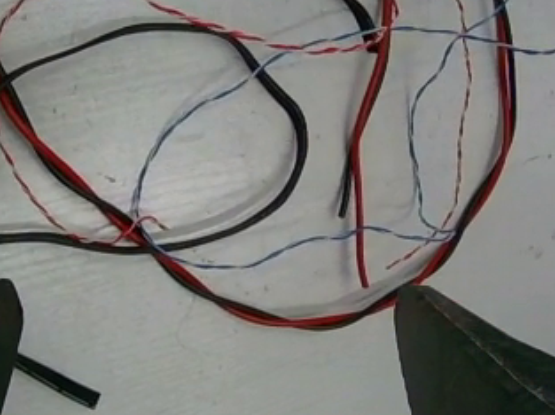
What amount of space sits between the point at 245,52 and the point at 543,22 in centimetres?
17.8

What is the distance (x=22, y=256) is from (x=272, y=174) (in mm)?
111

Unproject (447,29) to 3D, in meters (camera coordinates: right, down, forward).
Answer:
(0.081, -0.085, 0.341)

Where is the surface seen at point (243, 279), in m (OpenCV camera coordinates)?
(-0.015, 0.032, 0.310)

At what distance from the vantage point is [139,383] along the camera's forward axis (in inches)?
11.59

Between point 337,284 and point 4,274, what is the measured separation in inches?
6.12

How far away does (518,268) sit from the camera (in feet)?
1.315

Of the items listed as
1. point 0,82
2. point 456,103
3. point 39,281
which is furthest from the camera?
point 456,103

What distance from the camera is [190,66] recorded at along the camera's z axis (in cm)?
27.8

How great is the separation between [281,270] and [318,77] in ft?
0.289

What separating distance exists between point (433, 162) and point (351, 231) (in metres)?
0.057

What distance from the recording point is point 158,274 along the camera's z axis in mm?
290

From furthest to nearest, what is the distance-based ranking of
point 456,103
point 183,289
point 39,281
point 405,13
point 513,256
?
point 513,256, point 456,103, point 405,13, point 183,289, point 39,281

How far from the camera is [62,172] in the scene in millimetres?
254

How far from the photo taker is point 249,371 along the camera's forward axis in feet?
1.057

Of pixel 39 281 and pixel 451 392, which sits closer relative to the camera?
pixel 451 392

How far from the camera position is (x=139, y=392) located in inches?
11.62

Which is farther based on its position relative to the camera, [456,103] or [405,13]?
[456,103]

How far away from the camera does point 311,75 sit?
0.307 meters

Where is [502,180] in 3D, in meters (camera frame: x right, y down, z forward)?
(0.120, -0.014, 0.380)

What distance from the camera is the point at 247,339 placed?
318 millimetres

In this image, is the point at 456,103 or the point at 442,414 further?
the point at 456,103

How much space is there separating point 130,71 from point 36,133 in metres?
0.044
